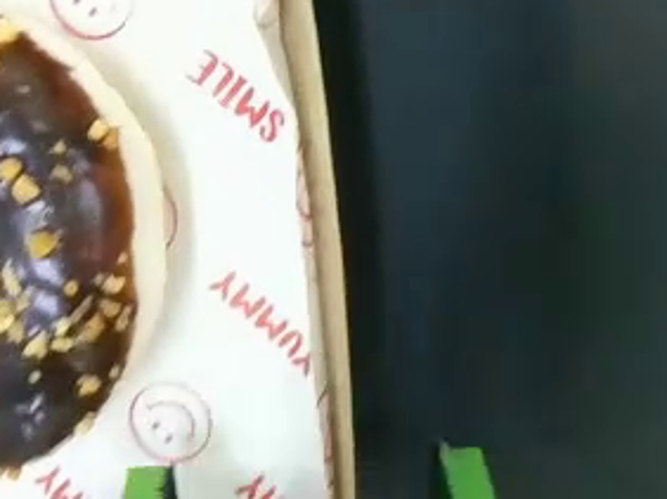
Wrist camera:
Give the depth of the brown cardboard holder at (x=299, y=180) relative to the camera. [cm] Just the number.
Answer:
14.5
Quick one: depth of the black tray at (x=545, y=76), in cm? Just the number.
Answer:
14.8
Quick one: the point at (x=443, y=360) or the point at (x=140, y=27), which is farther out from the camera?
Answer:
point at (x=443, y=360)
Need depth of the point at (x=171, y=65) from the camera. [cm] Just the number.
Answer:
14.3
What's the camera's distance to the point at (x=188, y=10), in cm? Just the number.
Answer:
14.0
